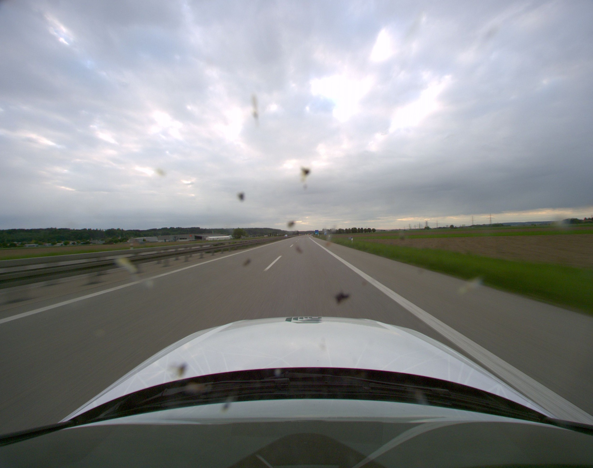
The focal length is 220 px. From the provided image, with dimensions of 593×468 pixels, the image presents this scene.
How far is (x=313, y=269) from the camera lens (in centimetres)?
930

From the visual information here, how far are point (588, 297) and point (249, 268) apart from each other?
382 inches

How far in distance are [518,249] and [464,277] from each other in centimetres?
2605

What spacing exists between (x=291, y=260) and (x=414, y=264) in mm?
6282

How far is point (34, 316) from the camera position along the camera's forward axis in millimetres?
4160

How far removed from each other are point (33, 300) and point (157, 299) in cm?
285

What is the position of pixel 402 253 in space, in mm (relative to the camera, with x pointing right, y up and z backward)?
(5887, -1166, -12823)

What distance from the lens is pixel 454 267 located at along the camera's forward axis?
328 inches

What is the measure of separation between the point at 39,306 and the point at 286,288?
5.45 m

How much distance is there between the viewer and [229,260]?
13.2 meters

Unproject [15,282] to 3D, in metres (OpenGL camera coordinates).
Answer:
(-6.79, -1.17, -5.29)

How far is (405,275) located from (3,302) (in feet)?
36.7

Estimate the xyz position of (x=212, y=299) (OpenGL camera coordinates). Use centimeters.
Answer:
(-204, -154, -515)

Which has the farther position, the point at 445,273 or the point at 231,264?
the point at 231,264

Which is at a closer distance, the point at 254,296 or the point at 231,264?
the point at 254,296

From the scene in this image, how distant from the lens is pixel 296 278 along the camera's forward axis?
7.45m

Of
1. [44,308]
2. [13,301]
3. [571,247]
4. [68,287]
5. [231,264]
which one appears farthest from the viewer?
[571,247]

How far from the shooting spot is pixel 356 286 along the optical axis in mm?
6287

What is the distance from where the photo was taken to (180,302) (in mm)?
4909

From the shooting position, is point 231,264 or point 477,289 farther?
point 231,264

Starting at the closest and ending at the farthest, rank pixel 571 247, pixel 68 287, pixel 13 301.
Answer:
pixel 13 301, pixel 68 287, pixel 571 247

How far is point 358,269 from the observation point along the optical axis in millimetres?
9052

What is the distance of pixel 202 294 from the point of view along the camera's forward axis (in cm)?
557
